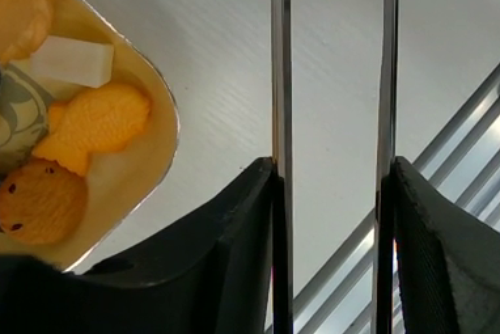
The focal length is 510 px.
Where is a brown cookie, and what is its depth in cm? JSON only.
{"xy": [42, 198], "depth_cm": 25.4}
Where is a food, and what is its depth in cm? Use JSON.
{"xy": [16, 21], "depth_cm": 22.4}
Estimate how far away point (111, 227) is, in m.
0.256
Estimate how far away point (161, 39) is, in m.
0.273
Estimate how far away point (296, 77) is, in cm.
30.2
